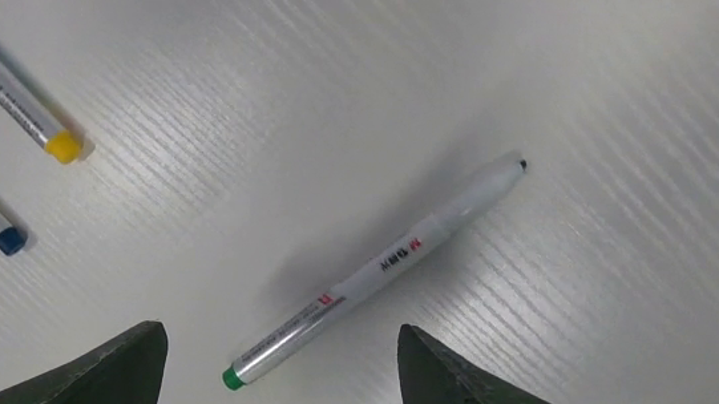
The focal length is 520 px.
Prompt: If you cut the photo in half but wanted to keep the yellow cap seen at (64, 145), which half would you keep, right or left?
Response: left

Prompt: Which of the blue cap seen at (11, 241) or the yellow cap seen at (64, 145) has the larger y coordinate if y increases upward in the image?
Response: the yellow cap

